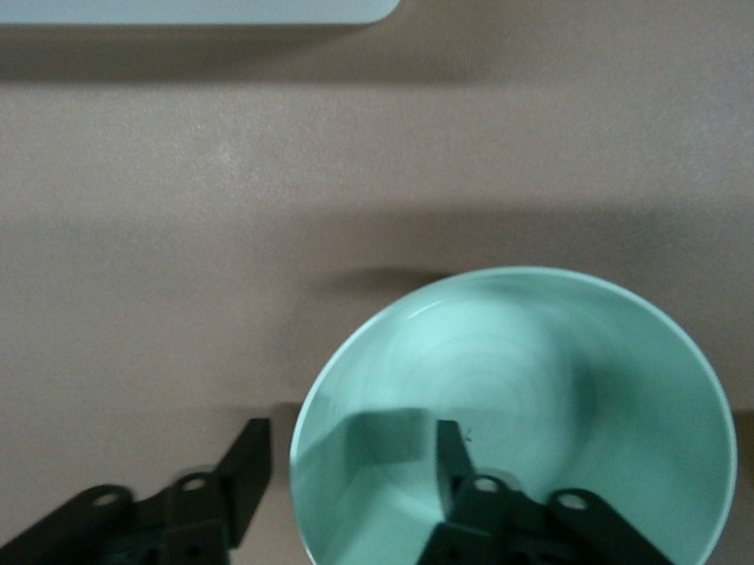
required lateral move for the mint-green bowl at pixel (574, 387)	Right
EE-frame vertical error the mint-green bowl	Up: 0.026 m
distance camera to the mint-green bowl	0.164 m
